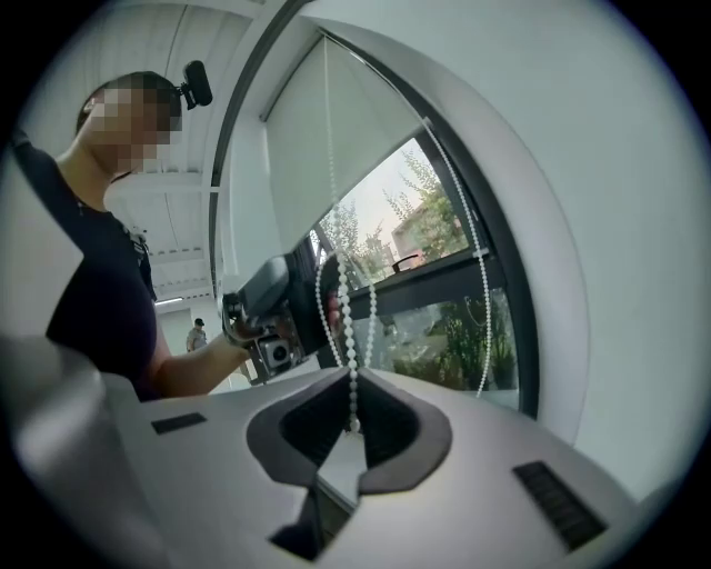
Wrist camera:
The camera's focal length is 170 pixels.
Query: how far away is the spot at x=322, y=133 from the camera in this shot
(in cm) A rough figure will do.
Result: 51cm
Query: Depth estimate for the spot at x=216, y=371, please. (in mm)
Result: 204mm
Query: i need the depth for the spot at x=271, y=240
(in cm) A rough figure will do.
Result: 72cm
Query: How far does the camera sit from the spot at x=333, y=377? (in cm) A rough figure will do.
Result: 9cm
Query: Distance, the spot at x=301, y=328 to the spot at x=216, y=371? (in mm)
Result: 181mm
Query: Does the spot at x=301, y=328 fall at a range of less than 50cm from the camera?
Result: yes
